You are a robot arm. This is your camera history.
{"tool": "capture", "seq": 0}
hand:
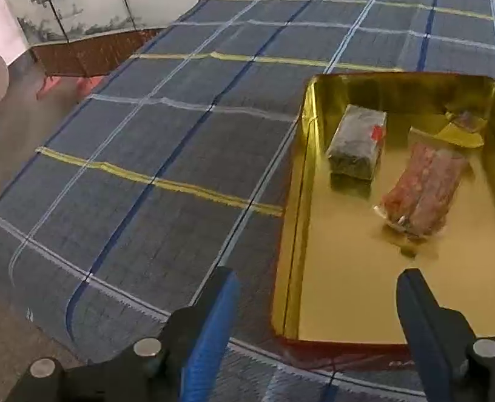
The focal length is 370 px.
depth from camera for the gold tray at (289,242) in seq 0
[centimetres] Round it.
~23 centimetres.
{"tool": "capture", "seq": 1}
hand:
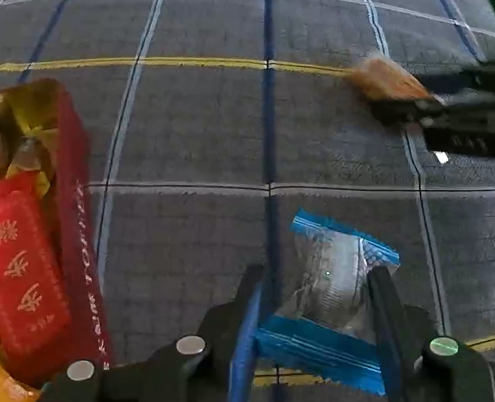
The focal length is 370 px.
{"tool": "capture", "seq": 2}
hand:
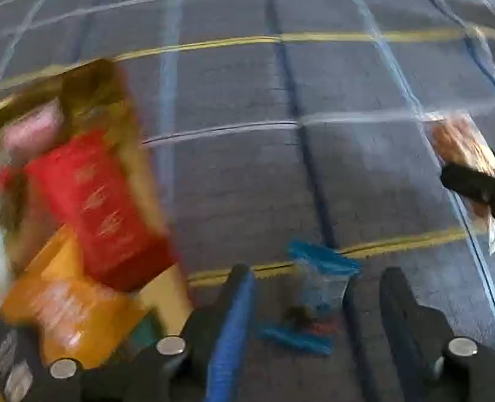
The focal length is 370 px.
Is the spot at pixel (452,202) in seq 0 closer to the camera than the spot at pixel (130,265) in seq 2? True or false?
False.
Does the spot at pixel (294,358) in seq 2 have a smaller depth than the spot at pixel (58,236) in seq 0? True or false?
True.
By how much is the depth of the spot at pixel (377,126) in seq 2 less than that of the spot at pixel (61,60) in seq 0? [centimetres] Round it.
160 centimetres.
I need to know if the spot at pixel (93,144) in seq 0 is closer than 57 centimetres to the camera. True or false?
True.
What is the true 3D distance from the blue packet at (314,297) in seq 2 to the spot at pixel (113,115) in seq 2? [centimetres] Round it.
~20 centimetres.
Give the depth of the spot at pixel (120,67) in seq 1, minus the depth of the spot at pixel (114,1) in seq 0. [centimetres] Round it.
-114 centimetres.
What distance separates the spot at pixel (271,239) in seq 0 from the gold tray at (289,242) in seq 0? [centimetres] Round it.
~4 centimetres.
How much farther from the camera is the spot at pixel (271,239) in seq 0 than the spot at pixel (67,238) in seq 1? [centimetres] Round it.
11 centimetres.
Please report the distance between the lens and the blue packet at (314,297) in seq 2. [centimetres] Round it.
~21 centimetres.
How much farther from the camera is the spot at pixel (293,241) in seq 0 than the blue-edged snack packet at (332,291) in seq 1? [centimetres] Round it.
13 centimetres.
